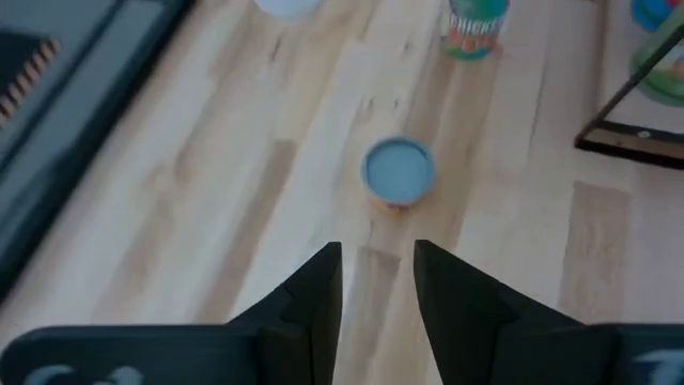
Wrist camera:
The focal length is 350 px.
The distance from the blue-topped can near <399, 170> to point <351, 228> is 0.070 metres.
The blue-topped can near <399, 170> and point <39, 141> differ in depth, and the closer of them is the blue-topped can near <399, 170>.
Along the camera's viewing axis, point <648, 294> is 0.275 metres out.
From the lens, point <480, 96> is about 0.362 metres away.
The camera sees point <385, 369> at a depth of 0.280 metres.
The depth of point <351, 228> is 0.327 metres.
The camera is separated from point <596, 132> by 0.305 metres.
